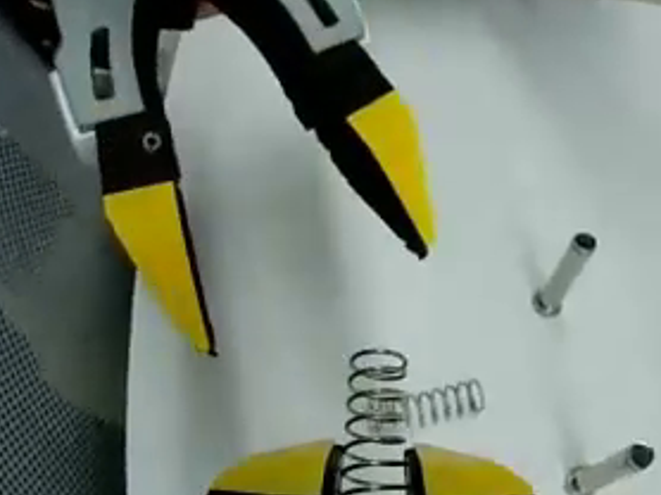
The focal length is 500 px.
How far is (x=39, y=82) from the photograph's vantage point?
24.4 centimetres

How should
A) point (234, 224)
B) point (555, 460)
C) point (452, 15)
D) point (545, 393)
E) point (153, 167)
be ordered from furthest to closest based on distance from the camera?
point (452, 15) > point (234, 224) > point (545, 393) > point (555, 460) > point (153, 167)

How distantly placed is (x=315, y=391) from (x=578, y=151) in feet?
0.807

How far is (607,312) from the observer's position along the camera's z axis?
0.811ft

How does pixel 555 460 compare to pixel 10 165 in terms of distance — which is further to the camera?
pixel 10 165

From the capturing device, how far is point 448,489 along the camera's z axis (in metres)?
0.088

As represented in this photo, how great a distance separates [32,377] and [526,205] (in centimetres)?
29.7

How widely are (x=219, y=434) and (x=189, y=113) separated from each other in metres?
0.237

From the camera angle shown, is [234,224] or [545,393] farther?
[234,224]

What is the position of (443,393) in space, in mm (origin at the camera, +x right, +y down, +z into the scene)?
(53, 69, 227)

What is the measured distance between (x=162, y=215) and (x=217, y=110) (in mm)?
246

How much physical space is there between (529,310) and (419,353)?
65 millimetres

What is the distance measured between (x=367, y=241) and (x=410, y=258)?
0.026 meters

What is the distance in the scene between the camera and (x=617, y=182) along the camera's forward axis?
0.304 meters

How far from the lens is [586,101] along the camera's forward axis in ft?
1.173

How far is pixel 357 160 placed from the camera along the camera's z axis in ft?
0.495

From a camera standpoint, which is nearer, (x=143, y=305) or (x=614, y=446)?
(x=614, y=446)

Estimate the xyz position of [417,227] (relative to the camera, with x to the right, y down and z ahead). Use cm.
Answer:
(2.6, -0.6, 14.9)

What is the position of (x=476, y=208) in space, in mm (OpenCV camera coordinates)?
(88, -23, 293)

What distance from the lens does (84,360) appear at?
25.6cm

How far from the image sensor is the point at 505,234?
28.1cm

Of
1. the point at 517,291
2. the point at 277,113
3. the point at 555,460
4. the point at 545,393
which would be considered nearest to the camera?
the point at 555,460

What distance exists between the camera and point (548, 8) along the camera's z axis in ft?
1.481
